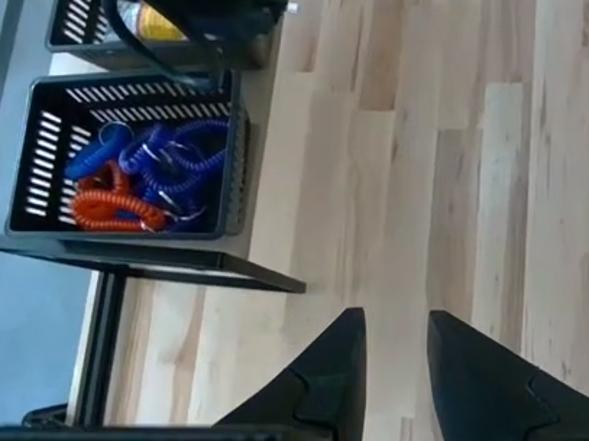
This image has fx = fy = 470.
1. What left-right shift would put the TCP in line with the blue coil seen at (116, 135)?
Something like 18.1 cm left.
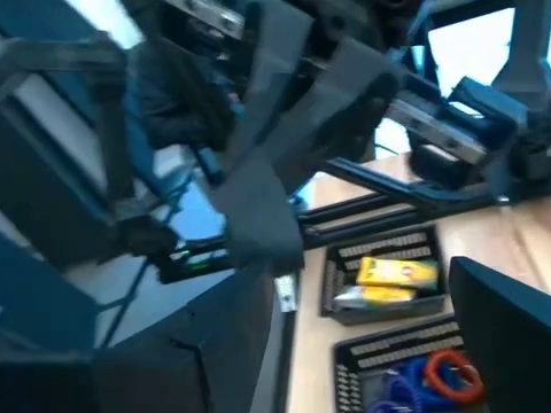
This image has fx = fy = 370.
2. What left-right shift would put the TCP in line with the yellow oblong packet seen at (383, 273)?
Something like 5.4 cm right.
